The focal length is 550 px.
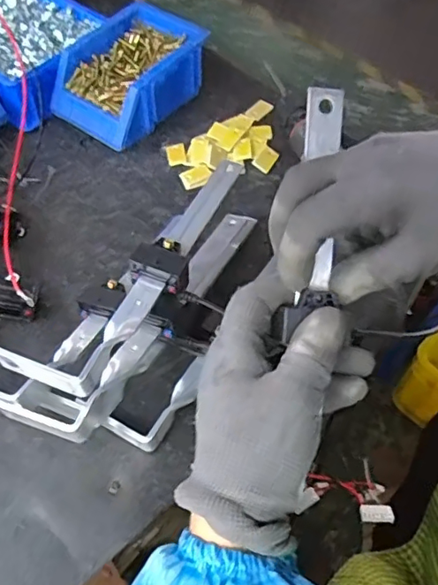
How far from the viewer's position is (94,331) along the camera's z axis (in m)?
0.430

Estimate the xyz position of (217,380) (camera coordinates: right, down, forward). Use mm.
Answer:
(-1, 46, 288)

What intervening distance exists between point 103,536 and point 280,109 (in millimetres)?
457

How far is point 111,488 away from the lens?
38.7 centimetres

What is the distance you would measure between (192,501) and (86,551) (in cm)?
15.4

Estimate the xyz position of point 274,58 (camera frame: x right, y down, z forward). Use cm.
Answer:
(18.8, -80.4, 194.6)

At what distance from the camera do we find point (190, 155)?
587mm

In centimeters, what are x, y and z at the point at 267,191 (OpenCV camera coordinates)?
(4.8, -10.1, 56.2)

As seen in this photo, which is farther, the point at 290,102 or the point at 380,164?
the point at 290,102

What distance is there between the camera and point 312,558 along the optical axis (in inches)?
43.18

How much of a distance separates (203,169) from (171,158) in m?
0.042

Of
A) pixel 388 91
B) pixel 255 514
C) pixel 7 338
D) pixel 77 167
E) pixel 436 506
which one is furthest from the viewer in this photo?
pixel 388 91

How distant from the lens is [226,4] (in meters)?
2.181

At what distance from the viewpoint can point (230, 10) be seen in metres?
2.186

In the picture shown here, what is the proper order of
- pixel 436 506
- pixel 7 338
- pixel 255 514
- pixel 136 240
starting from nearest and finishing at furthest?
pixel 255 514 < pixel 7 338 < pixel 136 240 < pixel 436 506

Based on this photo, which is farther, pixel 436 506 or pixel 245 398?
pixel 436 506

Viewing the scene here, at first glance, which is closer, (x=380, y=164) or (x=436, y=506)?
(x=380, y=164)

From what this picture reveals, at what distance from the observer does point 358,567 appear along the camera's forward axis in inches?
24.23

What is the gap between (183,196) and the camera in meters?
0.554

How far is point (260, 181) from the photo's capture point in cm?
56.8

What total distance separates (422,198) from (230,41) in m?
1.846

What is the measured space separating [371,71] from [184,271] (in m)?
1.822

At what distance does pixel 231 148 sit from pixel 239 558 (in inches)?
17.00
